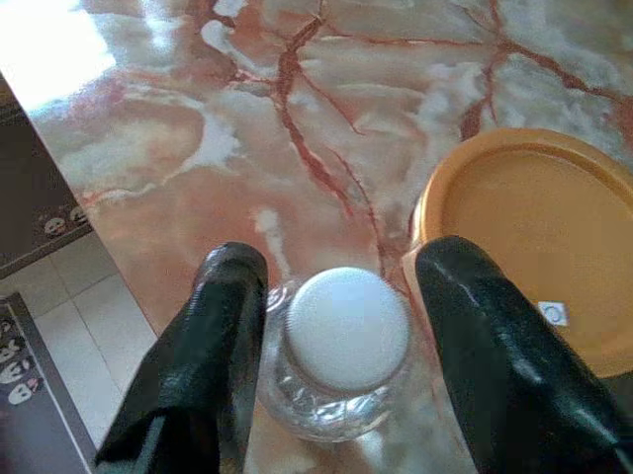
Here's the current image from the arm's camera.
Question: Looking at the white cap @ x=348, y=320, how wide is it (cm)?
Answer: 2.7 cm or so.

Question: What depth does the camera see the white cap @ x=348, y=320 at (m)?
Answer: The camera is 0.088 m from the white cap @ x=348, y=320.

